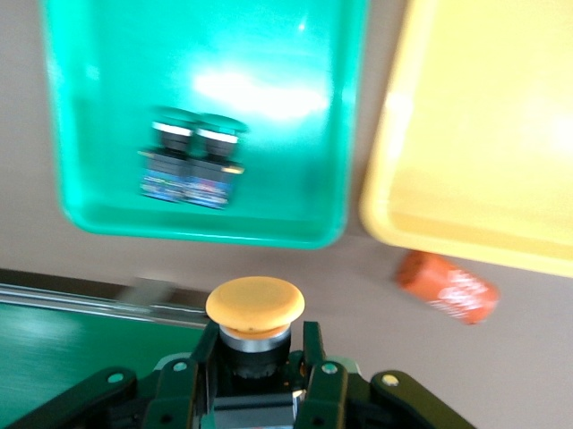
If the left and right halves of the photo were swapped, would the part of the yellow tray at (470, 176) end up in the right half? No
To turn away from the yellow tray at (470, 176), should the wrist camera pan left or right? Left
